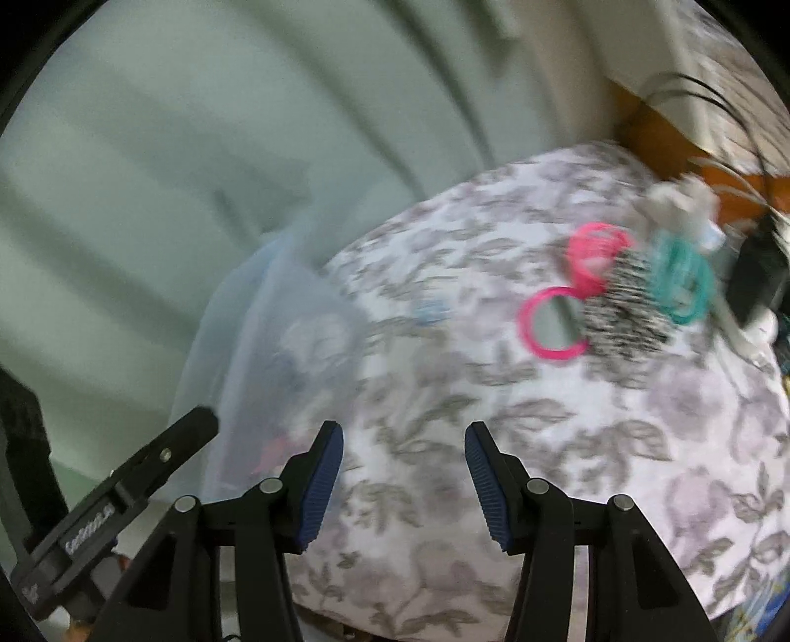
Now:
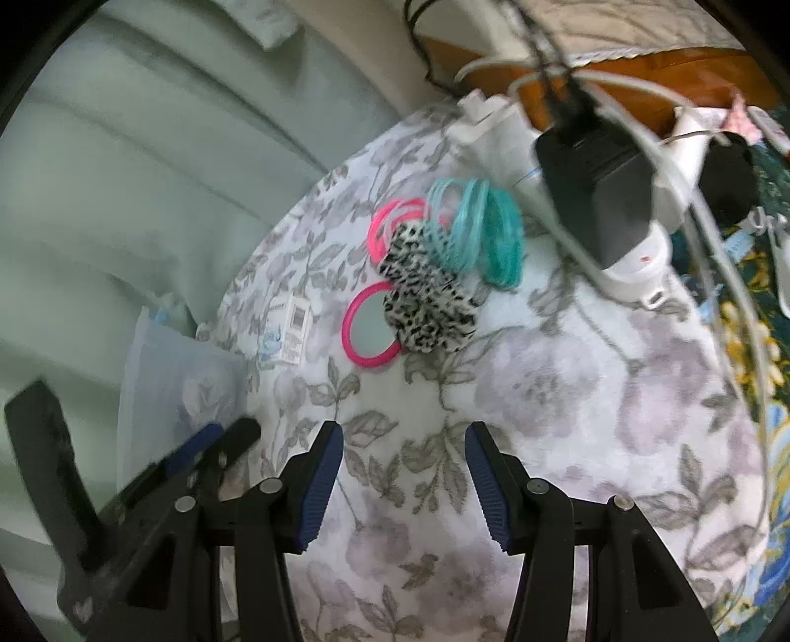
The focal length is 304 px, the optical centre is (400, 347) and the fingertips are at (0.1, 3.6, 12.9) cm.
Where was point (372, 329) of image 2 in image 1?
[553, 326]
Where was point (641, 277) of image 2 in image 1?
[759, 343]
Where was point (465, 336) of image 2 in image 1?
[656, 351]
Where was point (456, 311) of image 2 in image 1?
[662, 331]
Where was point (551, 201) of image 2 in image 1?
[725, 275]
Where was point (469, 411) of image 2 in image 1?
[640, 412]
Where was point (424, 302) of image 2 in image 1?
[635, 317]
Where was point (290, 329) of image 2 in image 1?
[461, 304]
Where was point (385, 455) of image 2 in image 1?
[556, 440]
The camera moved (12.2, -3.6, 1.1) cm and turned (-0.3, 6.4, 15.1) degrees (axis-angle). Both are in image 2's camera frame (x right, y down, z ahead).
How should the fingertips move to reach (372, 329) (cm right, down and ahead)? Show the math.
Match in image 1: (553, 326)
Lens distortion: too large to triangulate
Estimated depth ≈ 24.6 cm
Right of the camera = (x - centre x) × depth / focal length = (372 - 400) × 24.6 / 304 = -2.3 cm
Down from the camera = (y - centre y) × depth / focal length = (329 - 347) × 24.6 / 304 = -1.5 cm
From the fingertips = (right, down, depth) - fingertips = (-2.3, -1.5, 24.6) - (0.1, 3.6, 12.9) = (-2.4, -5.1, 11.7) cm
Between the fingers? no
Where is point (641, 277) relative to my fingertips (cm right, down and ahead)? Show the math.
Match in image 1: (759, 343)
Lens distortion: too large to triangulate
Estimated depth ≈ 11.6 cm
Right of the camera ≈ 12.3 cm
Down from the camera ≈ -3.6 cm
From the fingertips = (right, down, depth) - fingertips = (12.3, -3.6, 11.6) - (0.1, 3.6, 12.9) = (12.2, -7.2, -1.3) cm
Between the fingers? no
